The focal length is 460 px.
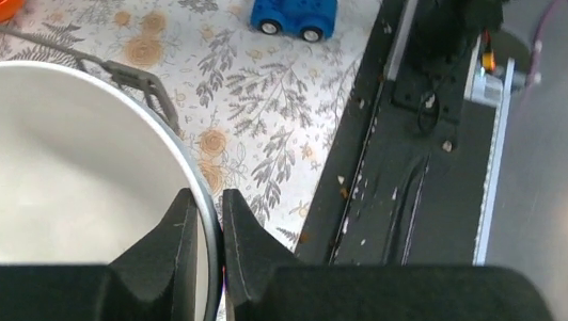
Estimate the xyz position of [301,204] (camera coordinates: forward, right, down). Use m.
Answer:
(0.455, 0.015, 0.042)

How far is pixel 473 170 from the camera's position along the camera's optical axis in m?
0.48

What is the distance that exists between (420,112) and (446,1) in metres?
0.12

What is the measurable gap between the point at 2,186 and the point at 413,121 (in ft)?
1.37

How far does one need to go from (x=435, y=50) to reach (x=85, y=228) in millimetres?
443

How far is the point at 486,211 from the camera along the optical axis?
47.0 cm

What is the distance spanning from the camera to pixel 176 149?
0.420 ft

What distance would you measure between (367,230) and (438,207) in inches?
2.89

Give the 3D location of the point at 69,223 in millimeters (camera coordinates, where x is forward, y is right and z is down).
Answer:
(174, -85, 25)

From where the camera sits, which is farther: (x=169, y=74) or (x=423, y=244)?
(x=169, y=74)

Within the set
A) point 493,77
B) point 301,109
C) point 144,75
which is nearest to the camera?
point 144,75

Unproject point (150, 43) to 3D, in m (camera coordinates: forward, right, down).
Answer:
(0.510, -0.156, -0.136)

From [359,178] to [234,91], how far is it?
6.30 inches

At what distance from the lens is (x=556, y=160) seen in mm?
501

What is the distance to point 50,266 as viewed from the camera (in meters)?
0.03

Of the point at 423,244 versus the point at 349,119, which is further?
the point at 349,119

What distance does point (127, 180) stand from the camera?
0.17m

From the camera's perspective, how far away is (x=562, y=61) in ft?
1.81

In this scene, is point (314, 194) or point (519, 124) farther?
point (519, 124)

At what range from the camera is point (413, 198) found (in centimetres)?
46.8

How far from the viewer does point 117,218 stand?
17.3 cm

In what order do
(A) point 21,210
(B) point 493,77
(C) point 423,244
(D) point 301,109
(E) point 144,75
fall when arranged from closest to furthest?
(A) point 21,210 < (E) point 144,75 < (C) point 423,244 < (D) point 301,109 < (B) point 493,77
